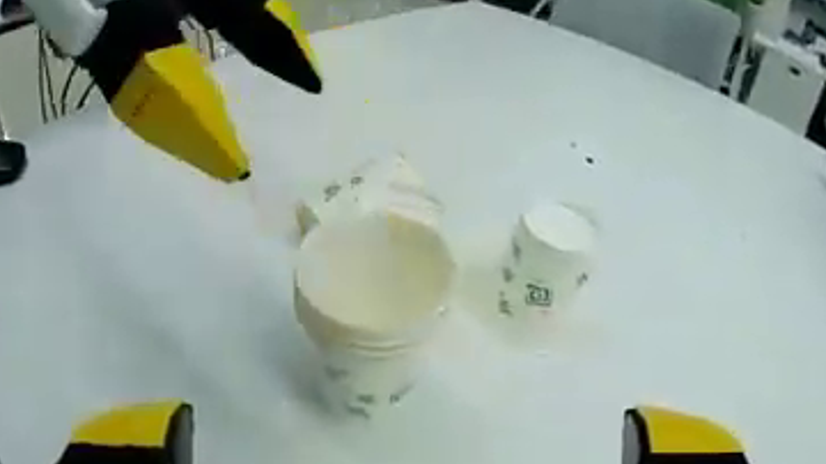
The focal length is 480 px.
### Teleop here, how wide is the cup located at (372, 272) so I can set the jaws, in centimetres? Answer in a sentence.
A gripper closing on the cup located at (372, 272) needs an opening of about 6.2 centimetres.

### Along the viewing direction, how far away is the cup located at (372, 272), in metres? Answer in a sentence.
The z-distance from the camera to the cup located at (372, 272) is 0.215 metres.

